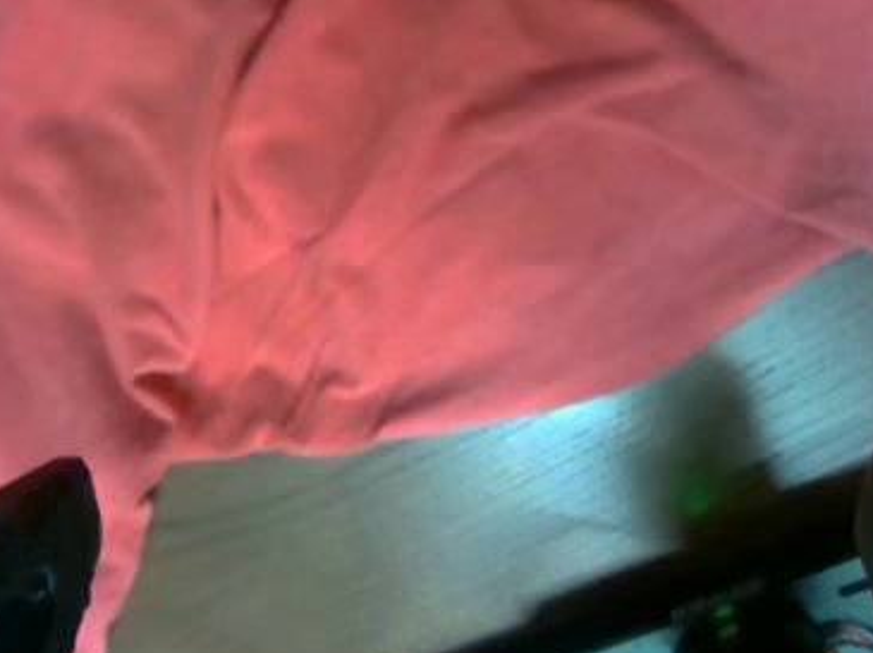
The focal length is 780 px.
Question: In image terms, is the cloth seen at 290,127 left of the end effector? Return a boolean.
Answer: true

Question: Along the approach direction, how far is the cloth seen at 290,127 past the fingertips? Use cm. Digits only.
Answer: 22

